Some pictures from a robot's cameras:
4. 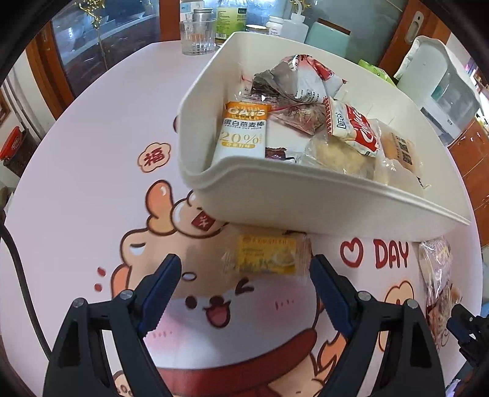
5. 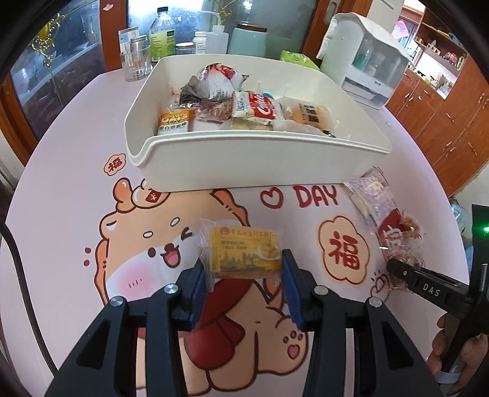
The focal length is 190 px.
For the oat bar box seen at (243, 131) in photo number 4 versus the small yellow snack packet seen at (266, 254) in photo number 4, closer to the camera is the small yellow snack packet.
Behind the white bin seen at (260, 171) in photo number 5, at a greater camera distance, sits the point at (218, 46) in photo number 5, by 0.176 meters.
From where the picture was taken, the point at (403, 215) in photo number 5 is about 0.250 meters away.
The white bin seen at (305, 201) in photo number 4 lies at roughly 0.098 meters from the camera.
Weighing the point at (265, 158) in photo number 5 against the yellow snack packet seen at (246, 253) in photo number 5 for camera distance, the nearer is the yellow snack packet seen at (246, 253) in photo number 5.
